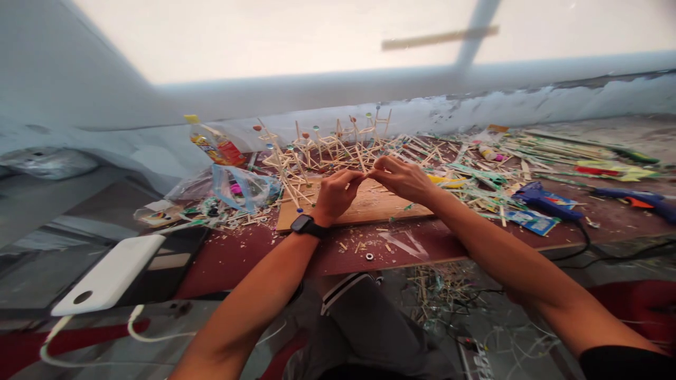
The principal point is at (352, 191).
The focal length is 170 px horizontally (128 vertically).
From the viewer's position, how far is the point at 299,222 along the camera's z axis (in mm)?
295

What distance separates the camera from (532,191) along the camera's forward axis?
393mm

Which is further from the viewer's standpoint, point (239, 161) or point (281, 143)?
point (281, 143)

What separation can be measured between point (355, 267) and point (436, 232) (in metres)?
0.183

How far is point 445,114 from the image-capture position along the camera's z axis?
68.9cm

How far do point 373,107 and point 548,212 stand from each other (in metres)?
0.638

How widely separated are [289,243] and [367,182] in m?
0.272

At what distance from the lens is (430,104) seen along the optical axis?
0.647 metres

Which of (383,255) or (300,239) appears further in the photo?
(383,255)

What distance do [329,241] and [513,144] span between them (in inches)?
29.46

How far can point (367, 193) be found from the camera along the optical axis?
0.412 metres

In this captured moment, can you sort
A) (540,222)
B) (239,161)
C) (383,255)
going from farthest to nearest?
(239,161)
(540,222)
(383,255)

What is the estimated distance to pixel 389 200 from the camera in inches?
15.37

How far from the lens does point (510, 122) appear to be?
76.8cm

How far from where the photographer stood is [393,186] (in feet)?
0.968

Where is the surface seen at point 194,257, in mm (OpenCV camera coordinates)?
(-309, 172, 327)

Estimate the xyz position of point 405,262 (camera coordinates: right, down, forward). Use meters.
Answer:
(0.094, 0.166, 0.294)

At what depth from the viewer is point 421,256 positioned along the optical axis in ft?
0.983

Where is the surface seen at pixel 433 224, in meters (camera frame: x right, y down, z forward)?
(0.174, 0.092, 0.354)

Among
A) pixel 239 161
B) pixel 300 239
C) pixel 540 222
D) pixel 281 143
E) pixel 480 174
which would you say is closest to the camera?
pixel 300 239

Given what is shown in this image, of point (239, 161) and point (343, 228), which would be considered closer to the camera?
point (343, 228)

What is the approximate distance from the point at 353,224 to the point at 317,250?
0.096 metres

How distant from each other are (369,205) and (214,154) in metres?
0.574
